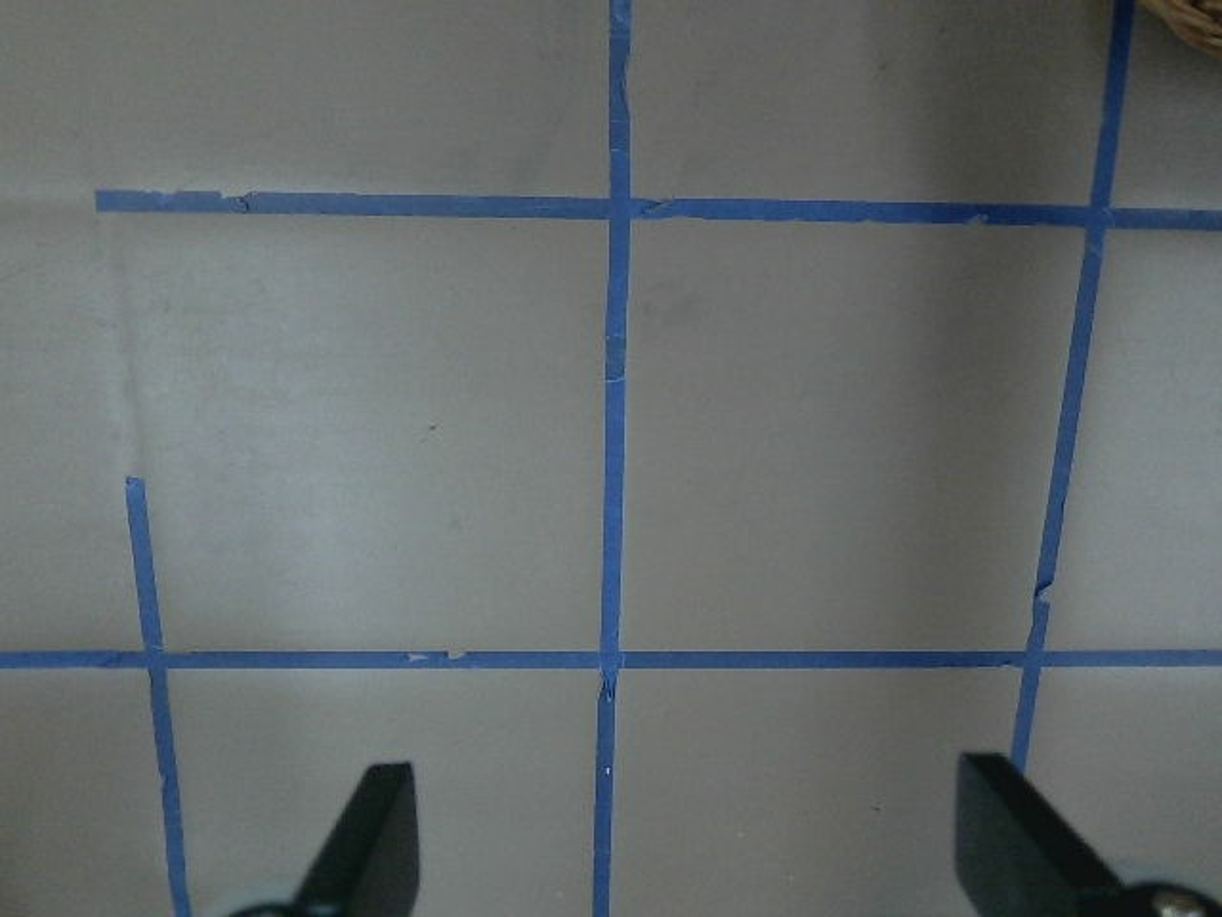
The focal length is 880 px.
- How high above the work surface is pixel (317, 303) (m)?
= 0.000
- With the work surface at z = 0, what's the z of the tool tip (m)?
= 0.302
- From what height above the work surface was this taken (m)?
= 0.441
